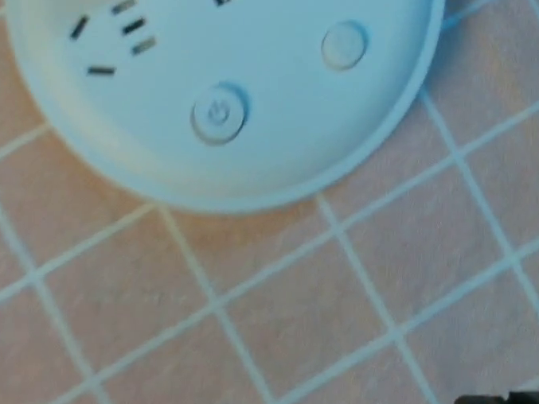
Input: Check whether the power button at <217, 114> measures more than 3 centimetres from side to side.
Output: No
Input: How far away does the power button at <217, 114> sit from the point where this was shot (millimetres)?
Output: Somewhere near 210 millimetres.
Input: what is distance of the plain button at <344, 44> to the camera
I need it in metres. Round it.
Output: The depth is 0.21 metres.
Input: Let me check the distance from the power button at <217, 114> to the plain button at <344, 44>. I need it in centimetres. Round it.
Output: My estimate is 4 centimetres.
